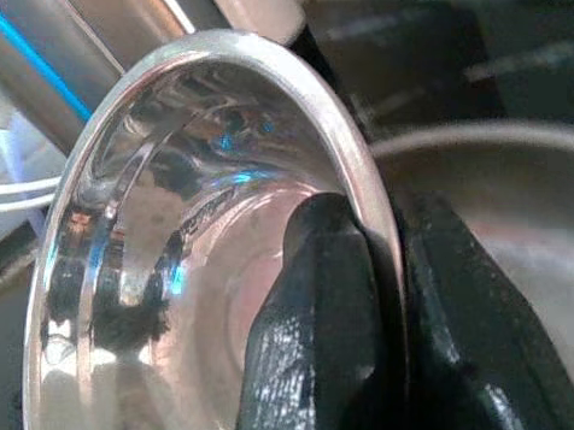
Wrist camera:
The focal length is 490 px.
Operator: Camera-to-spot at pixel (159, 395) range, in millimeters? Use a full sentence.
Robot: The depth of the spot at pixel (159, 395) is 166 mm.
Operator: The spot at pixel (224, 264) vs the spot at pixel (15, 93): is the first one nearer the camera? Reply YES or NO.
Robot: YES
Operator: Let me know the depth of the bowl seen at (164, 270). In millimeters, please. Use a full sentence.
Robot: The distance between the camera and the bowl seen at (164, 270) comes out to 171 mm.
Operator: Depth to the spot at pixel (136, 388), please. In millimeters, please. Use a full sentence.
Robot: Relative to the camera, the spot at pixel (136, 388) sits at a depth of 167 mm.
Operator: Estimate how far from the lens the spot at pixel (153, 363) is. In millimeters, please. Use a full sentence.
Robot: The depth of the spot at pixel (153, 363) is 168 mm.
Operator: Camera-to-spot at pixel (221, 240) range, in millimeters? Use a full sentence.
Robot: The camera is separated from the spot at pixel (221, 240) by 163 mm.
